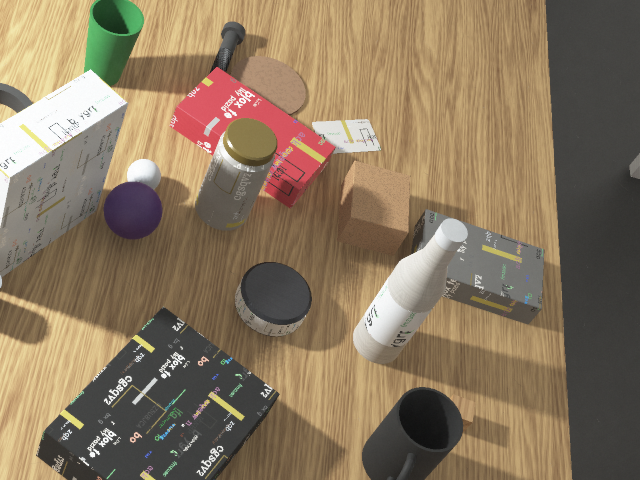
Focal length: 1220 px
the jar @ x=236, y=174 z distance from camera (metres)	1.38
3D distance between the box @ x=159, y=411 and point x=383, y=246 (metres)	0.40
the box @ x=159, y=411 z-depth (metres)	1.24
the card @ x=348, y=135 distance from viewpoint (metres)	1.62
distance between point x=298, y=131 and the jar @ x=236, y=174 (metres)	0.19
point x=298, y=131 z-depth (metres)	1.54
